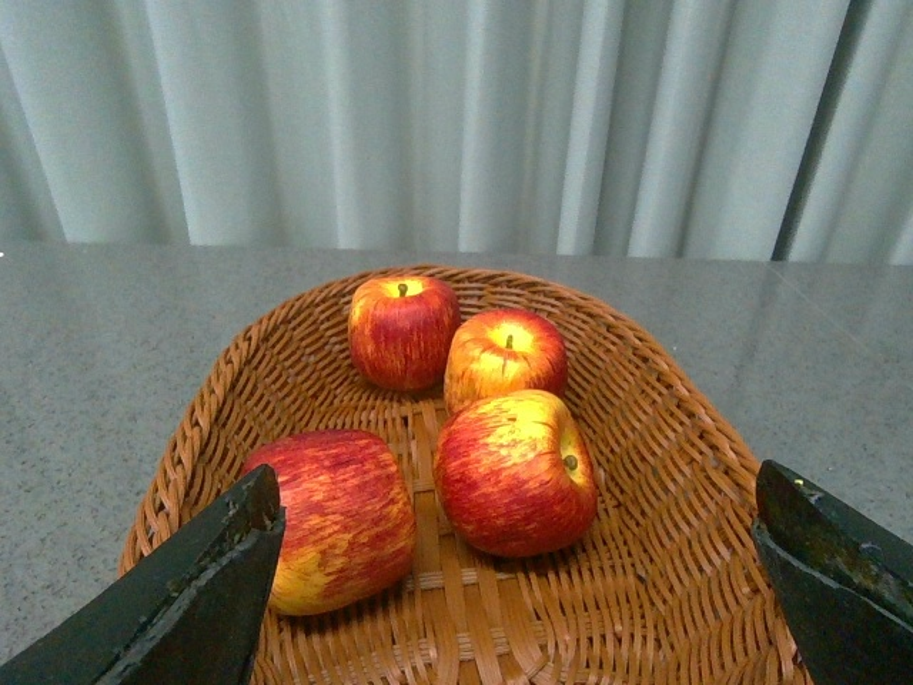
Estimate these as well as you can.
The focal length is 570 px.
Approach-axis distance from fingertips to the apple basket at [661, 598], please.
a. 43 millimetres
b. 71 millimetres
b
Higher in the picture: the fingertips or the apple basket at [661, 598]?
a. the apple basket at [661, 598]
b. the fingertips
b
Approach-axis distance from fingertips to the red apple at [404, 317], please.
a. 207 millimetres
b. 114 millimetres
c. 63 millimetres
a
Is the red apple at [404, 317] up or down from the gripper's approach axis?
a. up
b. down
b
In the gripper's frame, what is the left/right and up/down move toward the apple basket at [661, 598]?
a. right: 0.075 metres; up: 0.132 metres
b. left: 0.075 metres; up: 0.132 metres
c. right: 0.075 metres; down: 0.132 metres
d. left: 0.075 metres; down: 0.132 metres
c
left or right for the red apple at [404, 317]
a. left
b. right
a
